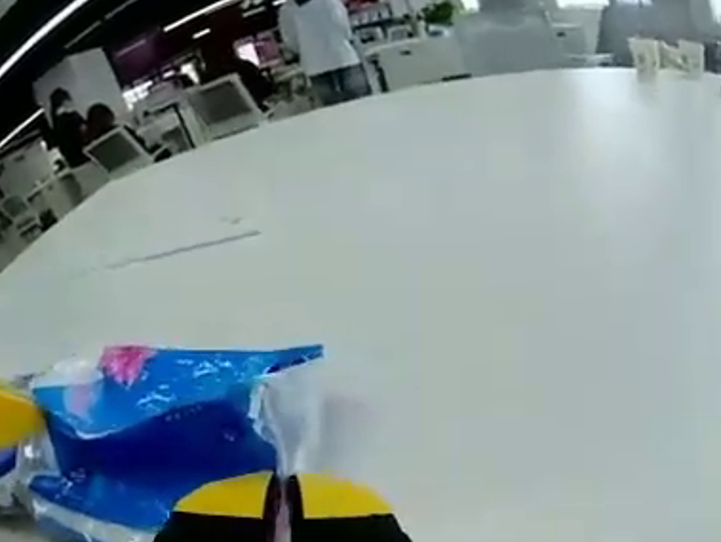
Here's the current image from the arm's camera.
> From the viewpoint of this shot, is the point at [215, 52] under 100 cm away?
No.
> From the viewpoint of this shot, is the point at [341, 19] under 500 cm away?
Yes.
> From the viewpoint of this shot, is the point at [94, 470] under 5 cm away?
No.
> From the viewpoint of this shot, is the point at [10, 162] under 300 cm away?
No.
